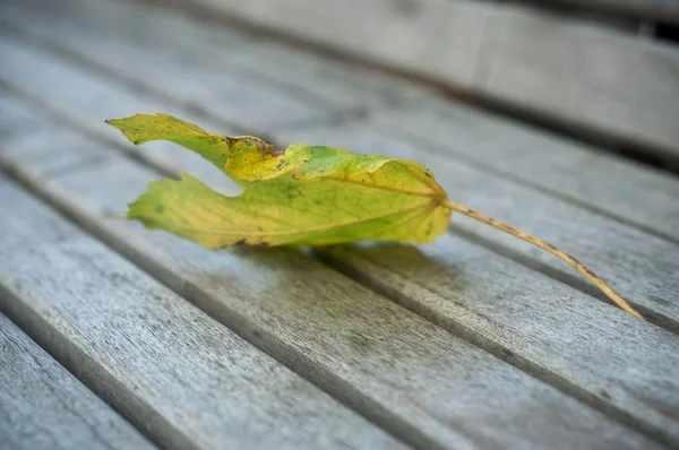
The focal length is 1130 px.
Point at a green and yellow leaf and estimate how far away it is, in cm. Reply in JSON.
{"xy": [301, 196], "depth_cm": 33.6}
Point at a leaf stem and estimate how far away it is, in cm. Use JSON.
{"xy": [549, 250], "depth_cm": 33.1}
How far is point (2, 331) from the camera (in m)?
0.319
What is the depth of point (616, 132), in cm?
50.0
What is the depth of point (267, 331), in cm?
31.8
